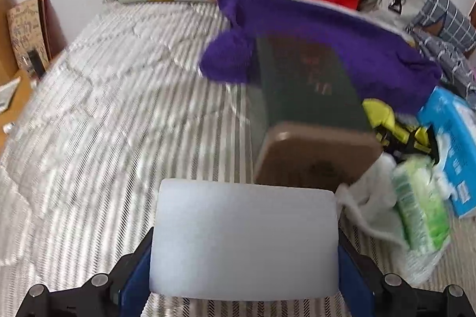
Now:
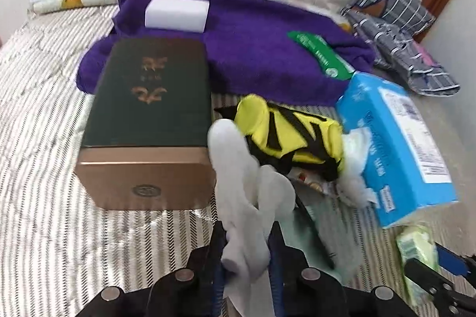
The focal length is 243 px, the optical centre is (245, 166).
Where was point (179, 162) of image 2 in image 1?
[362, 143]
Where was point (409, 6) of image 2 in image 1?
[462, 26]
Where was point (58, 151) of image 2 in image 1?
[191, 130]
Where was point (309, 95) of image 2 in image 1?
[400, 104]
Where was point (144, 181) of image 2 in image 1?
[325, 158]
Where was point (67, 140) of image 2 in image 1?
[200, 121]
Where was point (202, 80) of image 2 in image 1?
[351, 82]
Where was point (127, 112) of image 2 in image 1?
[310, 97]
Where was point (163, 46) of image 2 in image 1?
[309, 48]
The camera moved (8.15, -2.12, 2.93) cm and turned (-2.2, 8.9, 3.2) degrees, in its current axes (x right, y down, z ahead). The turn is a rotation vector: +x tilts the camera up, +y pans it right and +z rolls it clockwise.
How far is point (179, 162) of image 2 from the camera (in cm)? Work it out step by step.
Match in image 1: (362, 143)
Lens distortion: too large to triangulate
Depth ≈ 11.6 cm
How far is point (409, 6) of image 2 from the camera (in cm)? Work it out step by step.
Match in image 1: (462, 26)
Lens distortion: too large to triangulate
Depth ≈ 35.9 cm
